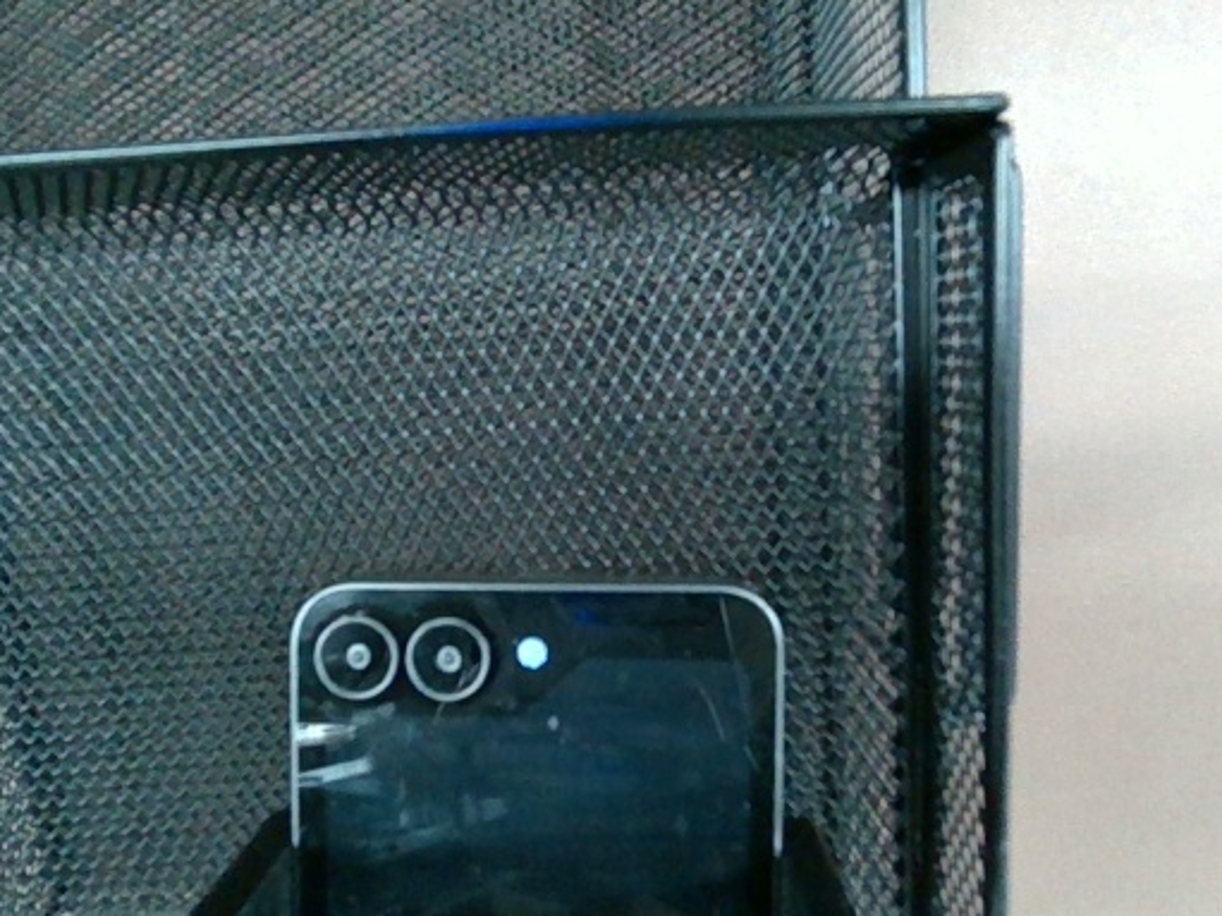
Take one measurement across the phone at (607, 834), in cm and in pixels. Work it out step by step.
Actual size ~ 7.4 cm
Endpoints: (295, 834), (778, 834)
Apparent size = 778 - 295 = 483 px
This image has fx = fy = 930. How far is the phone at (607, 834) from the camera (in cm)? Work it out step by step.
Distance from the camera = focal length * actual size / apparent size = 930 * 7.4 / 483 = 14.2 cm
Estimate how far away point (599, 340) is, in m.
0.266
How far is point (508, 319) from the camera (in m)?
0.265
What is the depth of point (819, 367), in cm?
26.6
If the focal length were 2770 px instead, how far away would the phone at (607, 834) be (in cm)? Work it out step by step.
Distance from the camera = focal length * actual size / apparent size = 2770 * 7.4 / 483 = 42.4 cm
